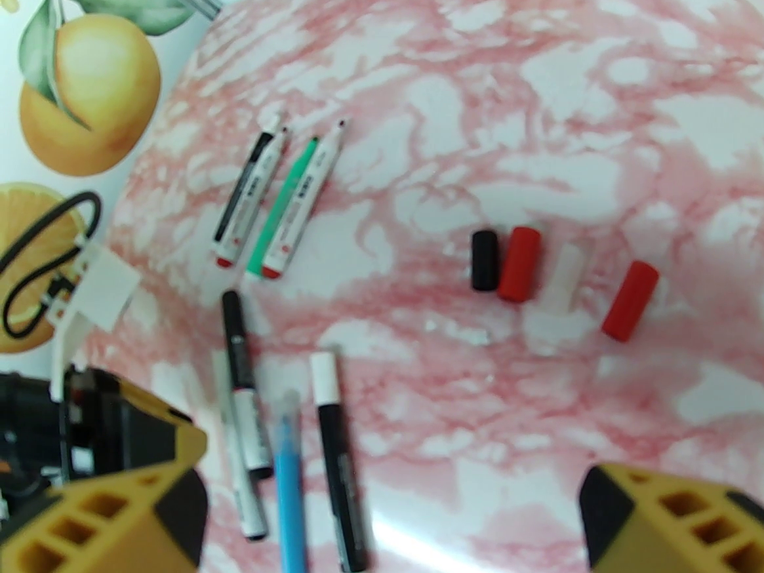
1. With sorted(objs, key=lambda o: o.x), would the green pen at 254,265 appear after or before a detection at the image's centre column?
before
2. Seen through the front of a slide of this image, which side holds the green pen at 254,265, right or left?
left
